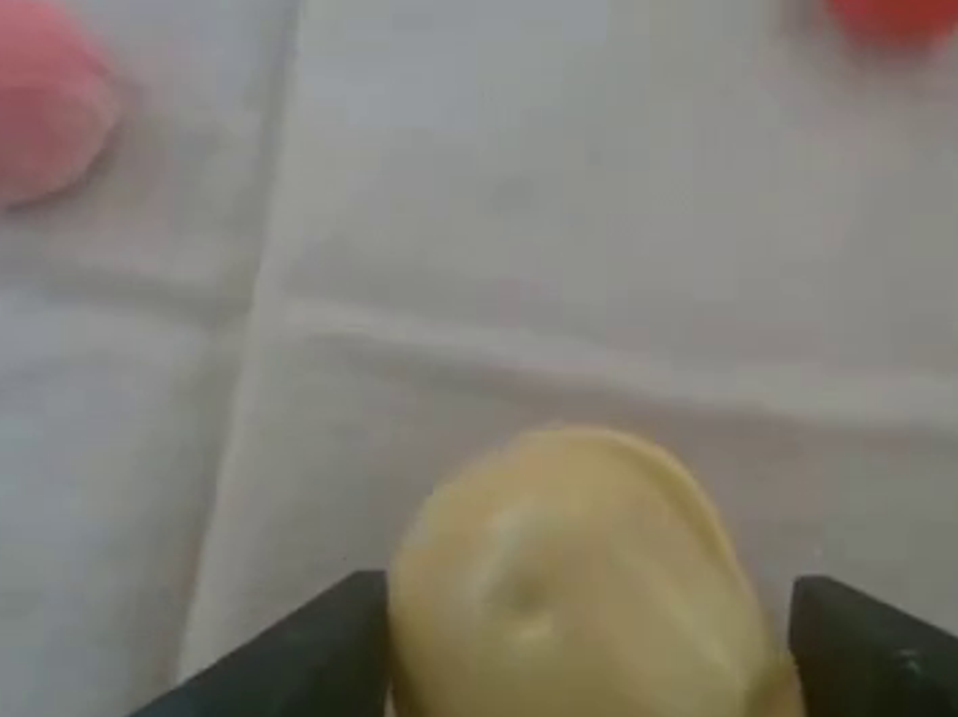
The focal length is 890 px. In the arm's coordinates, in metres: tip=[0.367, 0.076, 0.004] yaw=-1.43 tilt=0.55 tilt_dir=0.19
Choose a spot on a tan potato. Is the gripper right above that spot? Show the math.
Tan potato: pixel (596, 672)
Going straight down, the gripper lands at: (601, 628)
Gap right in the picture ≈ -0.002 m
Gap up in the picture ≈ -0.005 m
Picture right, in the arm's axes = (cos(yaw), sin(yaw)) = (cos(-1.43), sin(-1.43)) = (0.140, -0.990)
Picture up, in the arm's axes = (-sin(yaw), cos(yaw)) = (0.990, 0.140)
Move = gap right × picture right + gap up × picture up = -0.002 × (0.140, -0.990) + (-0.005) × (0.990, 0.140) = (-0.005, 0.001) m
New position = tip + move = (0.367, 0.076) + (-0.005, 0.001) = (0.362, 0.077) m
Length of the move = √((-0.005)² + 0.001²) = 0.005 m
Lined up (within 0.02 m)? 0.005 < 0.02, so yes
